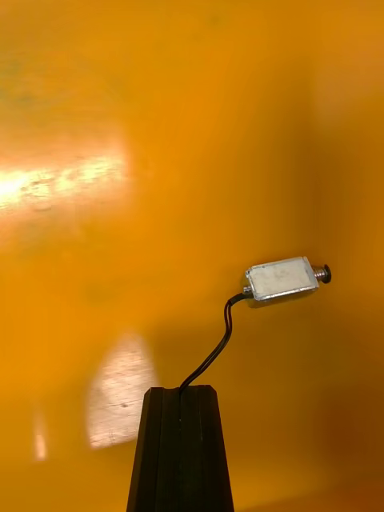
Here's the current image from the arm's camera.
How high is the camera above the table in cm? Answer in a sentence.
The camera is 10.2 cm above the table.
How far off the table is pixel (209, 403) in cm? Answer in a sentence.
Pixel (209, 403) is 2.7 cm above the table.
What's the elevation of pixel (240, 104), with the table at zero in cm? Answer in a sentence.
Relative to the table, the height of pixel (240, 104) is 0.0 cm.
